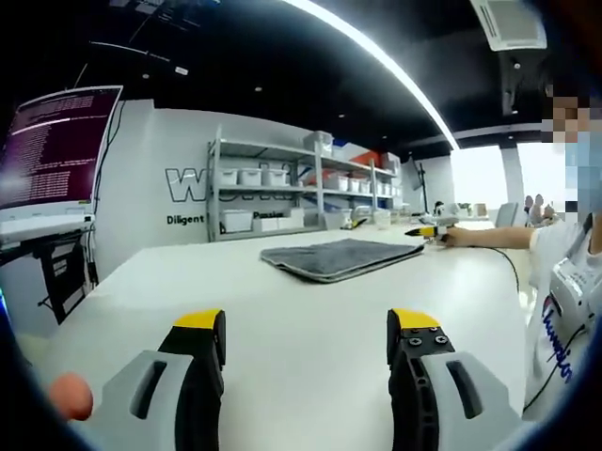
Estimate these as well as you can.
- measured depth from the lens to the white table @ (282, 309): 239 millimetres
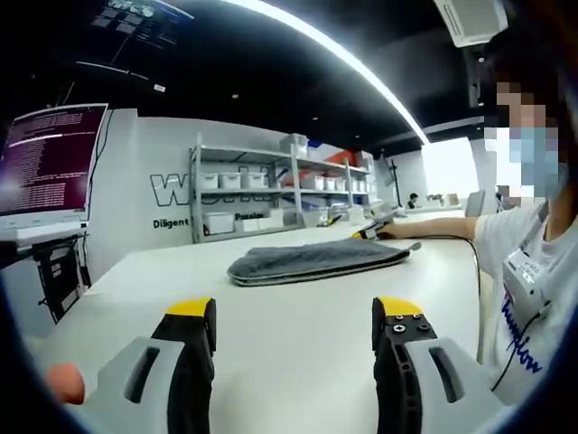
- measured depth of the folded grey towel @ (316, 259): 396 millimetres
